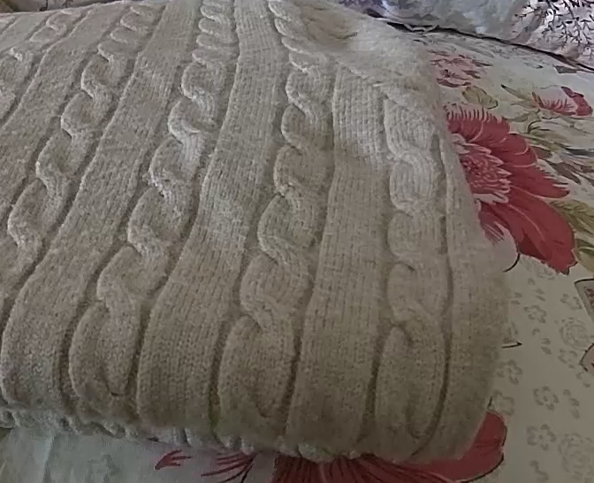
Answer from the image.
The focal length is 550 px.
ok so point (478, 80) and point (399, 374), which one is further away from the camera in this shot Point (478, 80)
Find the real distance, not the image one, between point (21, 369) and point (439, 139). 11 cm
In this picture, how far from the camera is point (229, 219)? 11 cm
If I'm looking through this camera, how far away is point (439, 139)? 14 cm
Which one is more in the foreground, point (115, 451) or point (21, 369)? Point (21, 369)
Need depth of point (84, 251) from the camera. 10 cm
